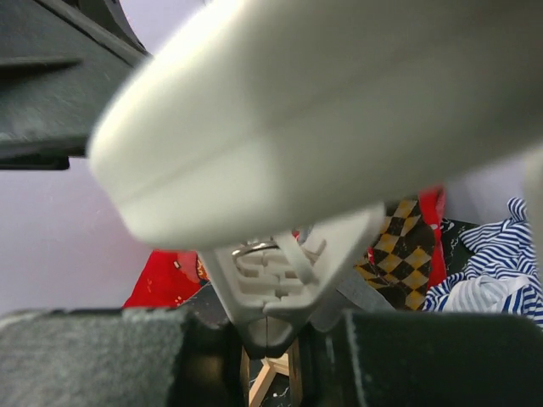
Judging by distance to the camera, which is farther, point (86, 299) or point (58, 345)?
point (86, 299)

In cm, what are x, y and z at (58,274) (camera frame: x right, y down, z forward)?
(-49.7, 15.4, 75.4)

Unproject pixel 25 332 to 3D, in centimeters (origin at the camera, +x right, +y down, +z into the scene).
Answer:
(-2.5, 1.2, 3.2)

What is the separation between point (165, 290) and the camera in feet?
2.29

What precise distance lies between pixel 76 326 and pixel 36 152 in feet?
0.30

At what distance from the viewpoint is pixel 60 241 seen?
2.440 feet

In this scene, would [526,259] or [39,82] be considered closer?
[39,82]

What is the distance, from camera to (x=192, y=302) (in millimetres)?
85

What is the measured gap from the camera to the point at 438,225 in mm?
570

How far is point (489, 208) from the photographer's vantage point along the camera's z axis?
25.09 inches

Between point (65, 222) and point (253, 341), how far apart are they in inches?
31.90

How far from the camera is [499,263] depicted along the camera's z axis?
1.674ft

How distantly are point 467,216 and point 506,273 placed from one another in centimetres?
21.6

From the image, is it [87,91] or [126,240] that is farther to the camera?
[126,240]

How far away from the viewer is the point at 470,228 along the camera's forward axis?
666 mm

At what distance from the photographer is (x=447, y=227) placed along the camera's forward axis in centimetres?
68.7

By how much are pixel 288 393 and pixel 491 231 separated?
1.481 ft

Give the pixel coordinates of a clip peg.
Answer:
[271, 284]
